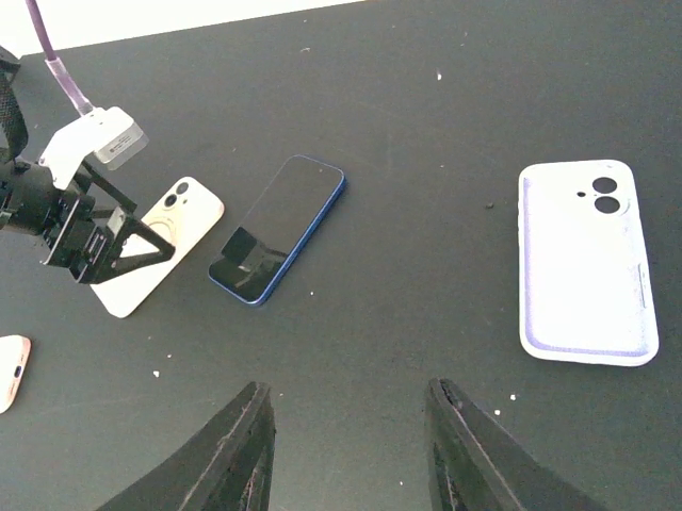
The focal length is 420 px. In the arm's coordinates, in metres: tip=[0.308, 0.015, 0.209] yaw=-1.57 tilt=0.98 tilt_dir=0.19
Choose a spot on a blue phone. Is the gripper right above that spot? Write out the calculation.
Blue phone: at (257, 256)
Going straight down, the gripper lands at: (434, 454)
Gap right in the image ≈ -0.139 m
Gap up in the image ≈ 0.164 m
Image right, in the arm's axes = (cos(yaw), sin(yaw)) = (cos(-1.57), sin(-1.57)) = (0.001, -1.000)
Image up, in the arm's axes = (-sin(yaw), cos(yaw)) = (1.000, 0.001)
Move = gap right · image right + gap up · image up = -0.139 · (0.001, -1.000) + 0.164 · (1.000, 0.001) = (0.164, 0.139) m
Target = tip + move = (0.308, 0.015) + (0.164, 0.139) = (0.472, 0.154) m
Length of the move = √(0.164² + 0.139²) = 0.215 m
Lined up (within 0.02 m)? 0.215 ≥ 0.02, so no
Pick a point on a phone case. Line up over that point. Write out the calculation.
Phone case: at (586, 298)
Going straight down, the gripper lands at: (434, 454)
Gap right in the image ≈ 0.110 m
Gap up in the image ≈ 0.092 m
Image right, in the arm's axes = (cos(yaw), sin(yaw)) = (cos(-1.57), sin(-1.57)) = (0.001, -1.000)
Image up, in the arm's axes = (-sin(yaw), cos(yaw)) = (1.000, 0.001)
Move = gap right · image right + gap up · image up = 0.110 · (0.001, -1.000) + 0.092 · (1.000, 0.001) = (0.092, -0.110) m
Target = tip + move = (0.308, 0.015) + (0.092, -0.110) = (0.400, -0.095) m
Length of the move = √(0.092² + (-0.110)²) = 0.143 m
Lined up before moving (within 0.02 m)? 0.143 ≥ 0.02, so no
